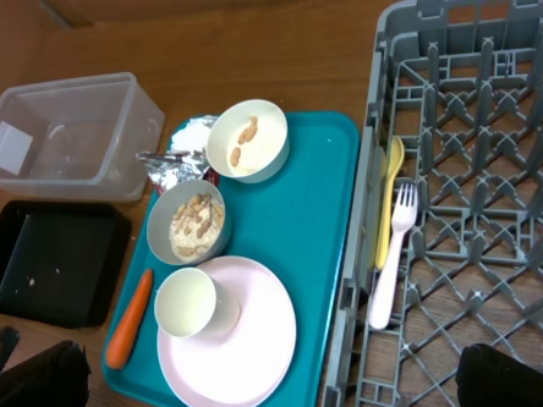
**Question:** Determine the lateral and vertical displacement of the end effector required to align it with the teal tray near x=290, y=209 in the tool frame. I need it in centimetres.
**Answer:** To center the teal tray near x=290, y=209 on the tool axis, the gripper moves 2.2 cm to the right and 13.5 cm down.

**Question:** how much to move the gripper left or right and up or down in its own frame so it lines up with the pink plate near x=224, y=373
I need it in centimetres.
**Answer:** Move the gripper 5.8 cm to the left and 29.6 cm down.

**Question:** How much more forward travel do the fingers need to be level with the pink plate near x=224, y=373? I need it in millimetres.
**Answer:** Approximately 284 mm.

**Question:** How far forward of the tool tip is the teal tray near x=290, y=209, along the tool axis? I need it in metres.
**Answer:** Still 0.408 m.

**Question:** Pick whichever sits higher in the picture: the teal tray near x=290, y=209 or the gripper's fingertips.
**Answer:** The teal tray near x=290, y=209 is higher in the picture.

